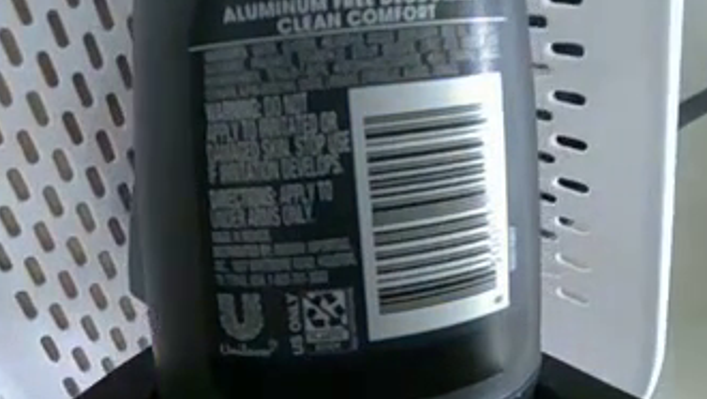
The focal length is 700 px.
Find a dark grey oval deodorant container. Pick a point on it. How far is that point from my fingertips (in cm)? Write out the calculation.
Where the fingertips would meet: at (345, 357), depth ~ 10.9 cm
Dark grey oval deodorant container: at (337, 196), depth ~ 7.1 cm
Forward = object depth - fingertip depth = 7.1 - 10.9 = -3.8 cm
Right of the fingertips ~ -0.4 cm
Down from the fingertips ~ -2.3 cm
Distance = sqrt(forward**2 + right**2 + down**2) = sqrt((-3.8)**2 + (-0.4)**2 + (-2.3)**2) = 4.5 cm
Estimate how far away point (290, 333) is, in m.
0.073
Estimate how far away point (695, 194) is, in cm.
193.5
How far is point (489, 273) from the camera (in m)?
0.076
